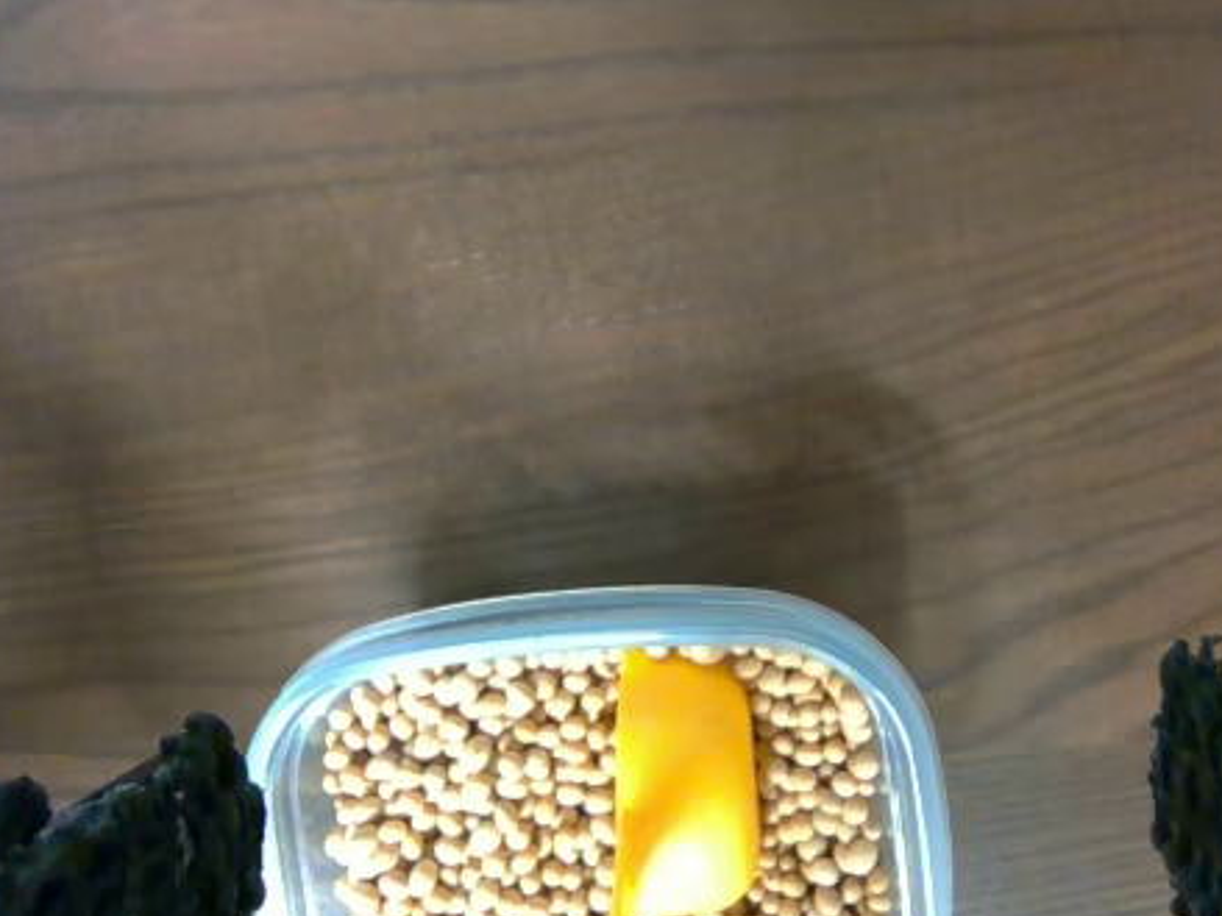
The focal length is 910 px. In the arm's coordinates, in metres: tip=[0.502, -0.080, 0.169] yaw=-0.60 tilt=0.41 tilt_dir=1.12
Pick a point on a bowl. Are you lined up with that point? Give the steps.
Bowl: pixel (644, 616)
Spot straight below the gripper: (704, 591)
Offset right in the image ≈ -0.014 m
Offset up in the image ≈ -0.006 m
Image right, in the arm's axes = (cos(yaw), sin(yaw)) = (cos(-0.60), sin(-0.60)) = (0.825, -0.565)
Image up, in the arm's axes = (-sin(yaw), cos(yaw)) = (0.565, 0.825)
Move = offset right × image right + offset up × image up = -0.014 × (0.825, -0.565) + (-0.006) × (0.565, 0.825) = (-0.015, 0.003) m
New position = tip + move = (0.502, -0.080) + (-0.015, 0.003) = (0.487, -0.077) m
Length of the move = √((-0.015)² + 0.003²) = 0.015 m
Lined up (within 0.02 m)? 0.015 < 0.02, so yes
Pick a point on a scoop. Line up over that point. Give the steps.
Scoop: pixel (688, 797)
Spot straight below the gripper: (704, 591)
Offset right in the image ≈ -0.003 m
Offset up in the image ≈ -0.047 m
Image right, in the arm's axes = (cos(yaw), sin(yaw)) = (cos(-0.60), sin(-0.60)) = (0.825, -0.565)
Image up, in the arm's axes = (-sin(yaw), cos(yaw)) = (0.565, 0.825)
Move = offset right × image right + offset up × image up = -0.003 × (0.825, -0.565) + (-0.047) × (0.565, 0.825) = (-0.029, -0.037) m
New position = tip + move = (0.502, -0.080) + (-0.029, -0.037) = (0.473, -0.117) m
Length of the move = √((-0.029)² + (-0.037)²) = 0.047 m
Already lined up (within 0.02 m)? 0.047 ≥ 0.02, so no
